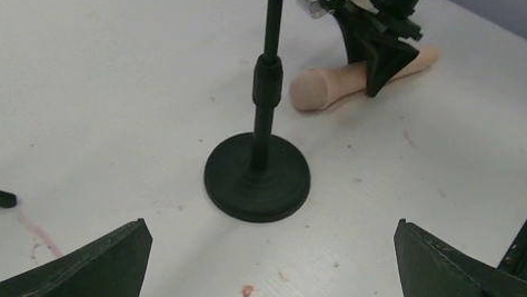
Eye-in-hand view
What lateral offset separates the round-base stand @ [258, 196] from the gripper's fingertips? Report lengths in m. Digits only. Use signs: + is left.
0.024
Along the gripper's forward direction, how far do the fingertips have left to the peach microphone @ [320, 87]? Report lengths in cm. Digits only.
31.9
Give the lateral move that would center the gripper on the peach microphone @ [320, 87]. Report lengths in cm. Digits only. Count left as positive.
-4.2
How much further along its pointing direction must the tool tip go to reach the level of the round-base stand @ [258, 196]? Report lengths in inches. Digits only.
7.1
